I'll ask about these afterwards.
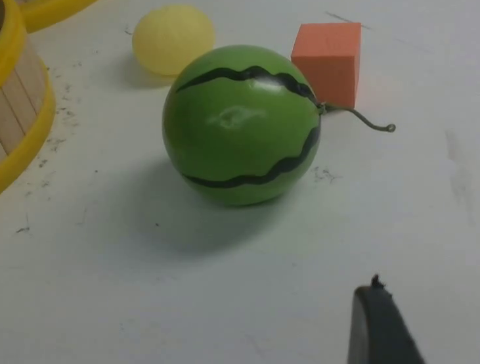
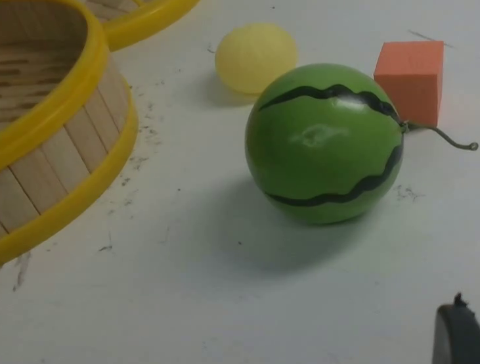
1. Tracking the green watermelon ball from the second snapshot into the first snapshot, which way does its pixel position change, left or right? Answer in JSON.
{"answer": "left"}
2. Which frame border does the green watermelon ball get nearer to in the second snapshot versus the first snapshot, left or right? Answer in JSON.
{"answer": "right"}
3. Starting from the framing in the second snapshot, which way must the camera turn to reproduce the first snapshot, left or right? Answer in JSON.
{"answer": "right"}
